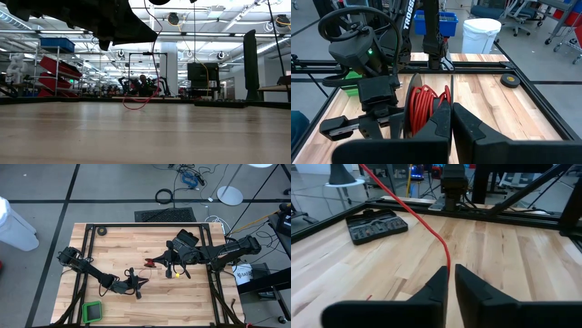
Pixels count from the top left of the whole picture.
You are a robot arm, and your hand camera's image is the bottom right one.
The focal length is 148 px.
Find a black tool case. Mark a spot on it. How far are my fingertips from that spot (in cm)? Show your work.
Where the fingertips would meet: at (451, 273), depth ≈ 11.0 cm
Black tool case: at (375, 225), depth ≈ 44.6 cm
Forward = object depth - fingertip depth = 44.6 - 11.0 = 33.6 cm
Right of the fingertips ≈ -19.9 cm
Down from the fingertips ≈ -8.5 cm
Distance = √(forward² + right² + down²) = √(33.6² + (-19.9)² + (-8.5)²) = 40.0 cm
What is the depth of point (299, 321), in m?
0.220
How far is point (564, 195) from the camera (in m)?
3.072
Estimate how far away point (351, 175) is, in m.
1.613
